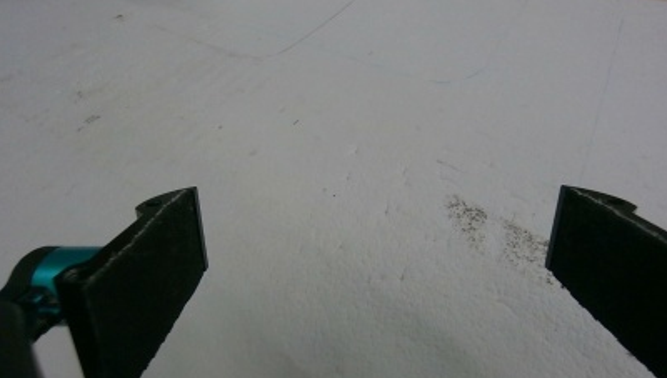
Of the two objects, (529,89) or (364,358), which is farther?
(529,89)

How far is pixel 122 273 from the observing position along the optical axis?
0.207 feet

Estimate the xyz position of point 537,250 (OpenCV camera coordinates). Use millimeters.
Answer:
(87, 26, 153)

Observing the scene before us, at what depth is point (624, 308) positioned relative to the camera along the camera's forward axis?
73 millimetres

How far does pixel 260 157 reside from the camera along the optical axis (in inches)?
7.72

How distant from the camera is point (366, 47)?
263 mm

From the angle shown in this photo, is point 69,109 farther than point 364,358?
Yes

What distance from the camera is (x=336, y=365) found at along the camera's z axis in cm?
12.8

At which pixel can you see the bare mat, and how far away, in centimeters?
[376, 278], 14.9 centimeters

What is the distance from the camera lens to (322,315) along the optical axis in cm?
14.0

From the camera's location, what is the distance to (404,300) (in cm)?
14.2

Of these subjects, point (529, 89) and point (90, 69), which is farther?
point (90, 69)

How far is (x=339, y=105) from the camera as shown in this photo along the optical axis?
0.222m

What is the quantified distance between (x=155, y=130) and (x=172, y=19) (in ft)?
0.484

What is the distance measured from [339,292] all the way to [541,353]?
76 mm

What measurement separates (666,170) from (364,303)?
0.167 metres

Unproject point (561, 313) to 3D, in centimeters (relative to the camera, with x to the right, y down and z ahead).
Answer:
(8.6, 4.7, 13.6)

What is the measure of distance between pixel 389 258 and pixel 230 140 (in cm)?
11.2
